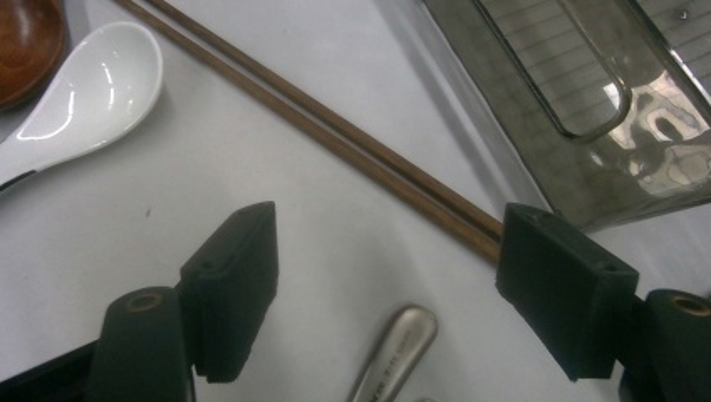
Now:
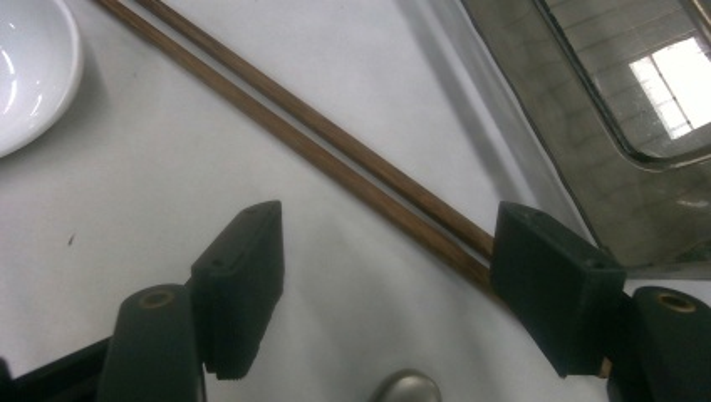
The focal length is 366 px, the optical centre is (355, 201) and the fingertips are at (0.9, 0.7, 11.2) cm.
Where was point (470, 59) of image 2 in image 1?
[449, 72]
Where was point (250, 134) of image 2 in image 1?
[284, 131]
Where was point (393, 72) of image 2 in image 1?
[391, 83]
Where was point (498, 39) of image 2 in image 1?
[470, 58]
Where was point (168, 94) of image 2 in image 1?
[219, 102]
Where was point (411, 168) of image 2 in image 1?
[408, 153]
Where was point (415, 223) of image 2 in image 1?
[413, 194]
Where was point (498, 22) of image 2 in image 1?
[470, 46]
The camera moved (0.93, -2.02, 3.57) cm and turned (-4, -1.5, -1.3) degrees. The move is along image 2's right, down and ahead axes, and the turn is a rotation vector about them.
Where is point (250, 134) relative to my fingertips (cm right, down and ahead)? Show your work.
Same point in image 1: (284, 131)
Lens distortion: small
Corrected for the turn = (284, 131) rotated by (4, 1.5, 1.3) degrees = (295, 103)
Shift in x = 295 - 250 = 45 px
Pixels from centre = 295 - 355 = -60 px
Depth = (focal length * move right - pixels from centre * move ahead) / shift = (366 * 0.93 - (-60) * 3.57) / 45 = (340.38 - (-214.2)) / 45 = 554.58 / 45 = 12.3 cm
Right of the camera = (x - centre x) * depth / focal length = (250 - 355) * 12.3 / 366 = -3.5 cm
Down from the camera = (y - centre y) * depth / focal length = (134 - 201) * 12.3 / 366 = -2.3 cm
From the fingertips = (right, down, depth) - fingertips = (-3.5, -2.3, 12.3) - (0.9, 0.7, 11.2) = (-4.4, -3.0, 1.1) cm
Between the fingers? no
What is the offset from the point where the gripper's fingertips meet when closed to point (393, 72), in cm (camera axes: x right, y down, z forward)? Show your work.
Same point in image 1: (391, 83)
Lens distortion: small
Corrected for the turn = (391, 83) rotated by (4, 1.5, 1.3) degrees = (405, 55)
Shift in y = 55 - 72 = -17 px
Pixels from centre = 55 - 201 = -146 px
Depth = (focal length * move down - pixels from centre * move ahead) / shift = (366 * (-2.02) - (-146) * 3.57) / (-17) = (-739.32 - (-521.22)) / (-17) = -218.1 / (-17) = 12.8 cm
Right of the camera = (x - centre x) * depth / focal length = (393 - 355) * 12.8 / 366 = 1.3 cm
Down from the camera = (y - centre y) * depth / focal length = (72 - 201) * 12.8 / 366 = -4.5 cm
From the fingertips = (right, down, depth) - fingertips = (1.3, -4.5, 12.8) - (0.9, 0.7, 11.2) = (0.4, -5.2, 1.6) cm
Between the fingers? no
